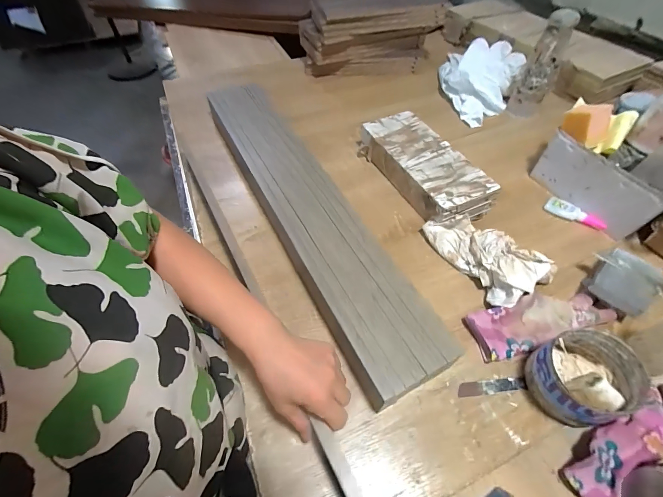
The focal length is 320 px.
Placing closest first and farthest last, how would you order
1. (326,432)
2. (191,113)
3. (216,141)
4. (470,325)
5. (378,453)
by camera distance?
(326,432) → (378,453) → (470,325) → (216,141) → (191,113)

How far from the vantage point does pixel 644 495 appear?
0.31 metres

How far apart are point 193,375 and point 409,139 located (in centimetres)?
60.4

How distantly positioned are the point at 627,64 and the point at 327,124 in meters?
0.81

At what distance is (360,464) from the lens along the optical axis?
0.38 metres

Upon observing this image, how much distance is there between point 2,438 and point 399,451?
37.1 centimetres

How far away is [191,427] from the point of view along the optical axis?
240 millimetres

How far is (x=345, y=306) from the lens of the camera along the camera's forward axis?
424mm

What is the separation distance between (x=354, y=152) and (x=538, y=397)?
584 mm

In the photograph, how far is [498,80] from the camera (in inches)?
33.54

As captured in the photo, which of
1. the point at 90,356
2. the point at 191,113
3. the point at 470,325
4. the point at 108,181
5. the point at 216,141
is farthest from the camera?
the point at 191,113

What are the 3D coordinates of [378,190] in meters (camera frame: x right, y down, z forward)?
(0.098, -0.121, 0.664)

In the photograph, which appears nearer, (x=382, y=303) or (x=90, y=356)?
(x=90, y=356)

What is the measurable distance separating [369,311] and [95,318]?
308 millimetres

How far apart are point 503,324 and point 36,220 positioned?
0.53m

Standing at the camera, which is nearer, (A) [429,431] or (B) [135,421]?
(B) [135,421]

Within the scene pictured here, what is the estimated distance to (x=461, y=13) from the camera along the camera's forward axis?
44.69 inches

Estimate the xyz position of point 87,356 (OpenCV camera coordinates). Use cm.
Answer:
(-14.3, 6.3, 18.5)

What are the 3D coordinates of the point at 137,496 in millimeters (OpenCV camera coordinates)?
(-115, 147, 187)

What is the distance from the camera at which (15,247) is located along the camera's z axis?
17.6cm

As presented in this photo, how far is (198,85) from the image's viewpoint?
913mm

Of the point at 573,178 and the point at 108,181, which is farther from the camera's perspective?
the point at 573,178

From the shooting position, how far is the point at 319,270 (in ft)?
1.53
